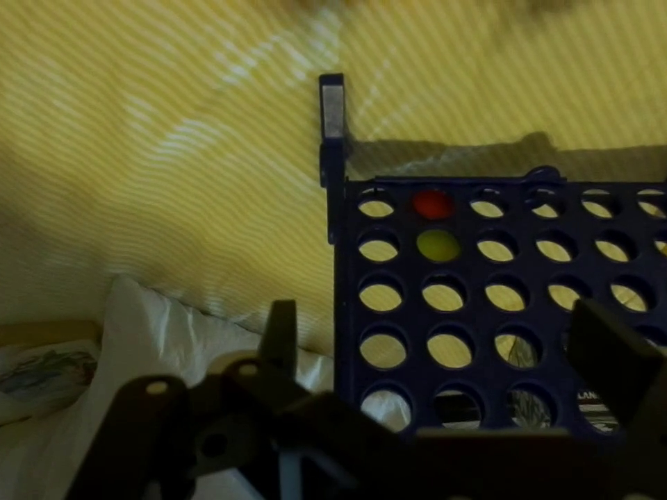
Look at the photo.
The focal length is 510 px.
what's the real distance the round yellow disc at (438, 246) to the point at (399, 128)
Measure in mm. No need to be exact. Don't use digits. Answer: eighty-eight millimetres
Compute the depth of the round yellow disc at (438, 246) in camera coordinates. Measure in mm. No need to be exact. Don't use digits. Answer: two hundred eighty-nine millimetres
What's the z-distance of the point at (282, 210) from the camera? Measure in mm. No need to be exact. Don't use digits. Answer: three hundred ninety-eight millimetres
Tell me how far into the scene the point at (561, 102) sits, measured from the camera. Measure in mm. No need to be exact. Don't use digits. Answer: three hundred eleven millimetres
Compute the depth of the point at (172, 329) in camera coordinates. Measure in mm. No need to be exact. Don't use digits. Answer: four hundred seventy millimetres
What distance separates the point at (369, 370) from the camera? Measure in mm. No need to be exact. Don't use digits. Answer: two hundred forty-eight millimetres
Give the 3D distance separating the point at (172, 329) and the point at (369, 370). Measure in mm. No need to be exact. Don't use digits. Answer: two hundred seventy-seven millimetres
